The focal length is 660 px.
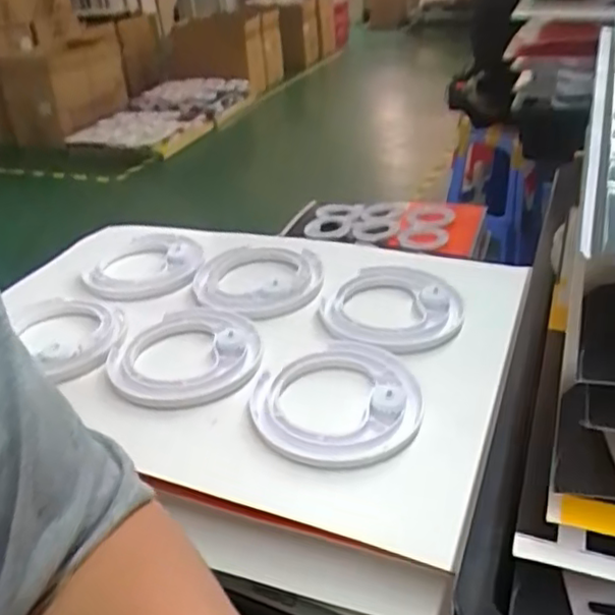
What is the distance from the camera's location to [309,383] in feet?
1.781

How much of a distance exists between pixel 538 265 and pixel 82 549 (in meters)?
0.370

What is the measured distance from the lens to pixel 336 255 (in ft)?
2.334

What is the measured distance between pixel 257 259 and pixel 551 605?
0.523 m

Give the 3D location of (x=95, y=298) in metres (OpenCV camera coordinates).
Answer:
(-0.219, -0.009, 0.680)

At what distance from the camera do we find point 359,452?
0.470 m

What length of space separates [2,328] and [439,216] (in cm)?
157.6

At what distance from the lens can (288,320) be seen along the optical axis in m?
0.614

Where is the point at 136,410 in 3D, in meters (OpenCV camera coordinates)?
(-0.140, 0.085, 0.540)

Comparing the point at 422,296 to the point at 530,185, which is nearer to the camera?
the point at 422,296

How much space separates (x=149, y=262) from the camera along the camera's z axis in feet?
2.400

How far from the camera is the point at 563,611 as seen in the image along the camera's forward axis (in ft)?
0.824

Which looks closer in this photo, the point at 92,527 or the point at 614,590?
the point at 614,590

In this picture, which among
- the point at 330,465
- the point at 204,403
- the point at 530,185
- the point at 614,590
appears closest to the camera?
the point at 614,590

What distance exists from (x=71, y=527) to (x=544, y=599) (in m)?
0.199

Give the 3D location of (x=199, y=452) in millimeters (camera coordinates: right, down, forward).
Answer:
(-88, 117, 533)

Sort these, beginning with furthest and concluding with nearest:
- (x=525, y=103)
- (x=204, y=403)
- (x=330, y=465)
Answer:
(x=525, y=103) → (x=204, y=403) → (x=330, y=465)

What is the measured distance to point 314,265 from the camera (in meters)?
0.688

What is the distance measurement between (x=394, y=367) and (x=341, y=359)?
4.5 centimetres

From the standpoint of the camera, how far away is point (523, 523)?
0.260 meters

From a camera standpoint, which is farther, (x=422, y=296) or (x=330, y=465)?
(x=422, y=296)

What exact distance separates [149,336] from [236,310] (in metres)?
0.085

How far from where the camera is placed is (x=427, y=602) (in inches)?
16.86
